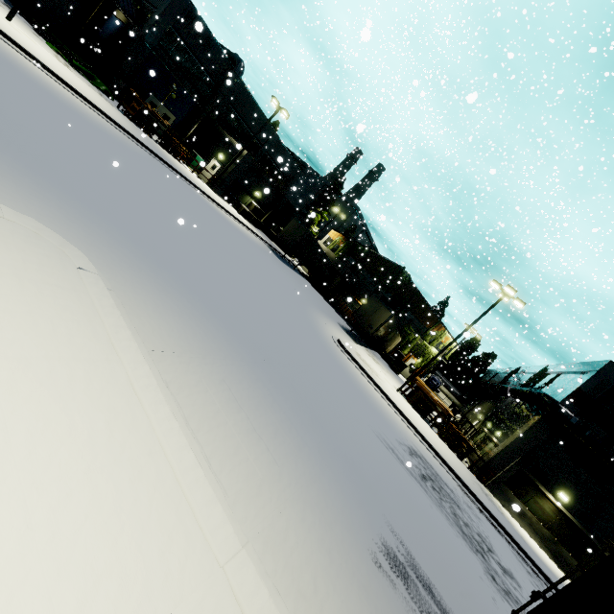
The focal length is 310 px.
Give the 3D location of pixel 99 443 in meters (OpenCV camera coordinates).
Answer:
(-1.91, 1.26, 2.82)

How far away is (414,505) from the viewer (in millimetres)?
8539

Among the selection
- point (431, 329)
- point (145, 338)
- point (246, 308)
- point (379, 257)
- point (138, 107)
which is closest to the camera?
point (145, 338)

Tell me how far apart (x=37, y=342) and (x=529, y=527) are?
2623 cm

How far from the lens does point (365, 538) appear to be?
17.8ft

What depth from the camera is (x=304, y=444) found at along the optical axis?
6.36 m

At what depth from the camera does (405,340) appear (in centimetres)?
4003

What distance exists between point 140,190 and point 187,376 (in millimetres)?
9426

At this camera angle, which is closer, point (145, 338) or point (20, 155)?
point (145, 338)

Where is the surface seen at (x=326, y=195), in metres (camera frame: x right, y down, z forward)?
(3.01, -17.10, 46.97)

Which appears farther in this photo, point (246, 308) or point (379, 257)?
point (379, 257)

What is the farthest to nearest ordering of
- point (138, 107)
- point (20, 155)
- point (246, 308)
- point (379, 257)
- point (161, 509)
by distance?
point (379, 257) → point (138, 107) → point (246, 308) → point (20, 155) → point (161, 509)

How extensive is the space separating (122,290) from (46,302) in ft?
6.45

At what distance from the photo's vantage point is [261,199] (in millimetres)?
34500

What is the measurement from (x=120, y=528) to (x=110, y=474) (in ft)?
1.48

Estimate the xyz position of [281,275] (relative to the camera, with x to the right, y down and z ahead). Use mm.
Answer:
(-1945, -2385, 23484)

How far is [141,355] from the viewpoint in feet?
13.5

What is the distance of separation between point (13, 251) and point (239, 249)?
14.4m

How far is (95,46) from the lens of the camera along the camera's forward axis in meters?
28.2

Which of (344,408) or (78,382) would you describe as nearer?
(78,382)

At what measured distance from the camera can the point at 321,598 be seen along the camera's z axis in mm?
3768

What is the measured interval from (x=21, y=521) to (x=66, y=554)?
0.37 metres

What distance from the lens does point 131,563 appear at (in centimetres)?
232
